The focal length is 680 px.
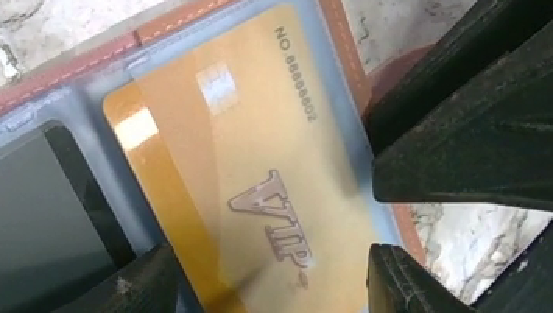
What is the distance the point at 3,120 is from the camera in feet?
0.434

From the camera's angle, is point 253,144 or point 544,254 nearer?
point 253,144

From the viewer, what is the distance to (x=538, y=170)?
16.3cm

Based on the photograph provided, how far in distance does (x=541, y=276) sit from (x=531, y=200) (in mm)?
113

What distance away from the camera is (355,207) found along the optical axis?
0.182 m

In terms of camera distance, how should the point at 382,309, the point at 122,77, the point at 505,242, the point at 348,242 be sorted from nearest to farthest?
the point at 382,309, the point at 122,77, the point at 348,242, the point at 505,242

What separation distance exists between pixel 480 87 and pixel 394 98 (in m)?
0.031

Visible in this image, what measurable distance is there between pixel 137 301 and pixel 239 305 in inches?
2.17

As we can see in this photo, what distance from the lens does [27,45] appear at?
137 mm

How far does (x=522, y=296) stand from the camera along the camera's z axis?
0.836 feet

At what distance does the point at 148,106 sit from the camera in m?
0.146

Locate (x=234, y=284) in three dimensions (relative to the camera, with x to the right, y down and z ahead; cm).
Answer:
(-1.0, 3.1, 16.2)

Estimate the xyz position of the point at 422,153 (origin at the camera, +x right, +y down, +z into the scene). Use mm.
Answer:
(35, -1, 161)

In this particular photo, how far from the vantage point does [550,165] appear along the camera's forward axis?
0.532 ft

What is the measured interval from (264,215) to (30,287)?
0.056 metres

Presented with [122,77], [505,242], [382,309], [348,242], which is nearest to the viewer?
[382,309]

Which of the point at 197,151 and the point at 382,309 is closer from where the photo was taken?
the point at 382,309

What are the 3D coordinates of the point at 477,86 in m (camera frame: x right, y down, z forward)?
(0.046, -0.016, 0.153)

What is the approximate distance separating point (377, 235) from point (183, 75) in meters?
0.073

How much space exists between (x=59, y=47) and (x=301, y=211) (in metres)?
0.069

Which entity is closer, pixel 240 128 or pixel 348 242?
pixel 240 128

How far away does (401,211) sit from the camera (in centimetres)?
20.1

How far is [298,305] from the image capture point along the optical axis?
0.173m
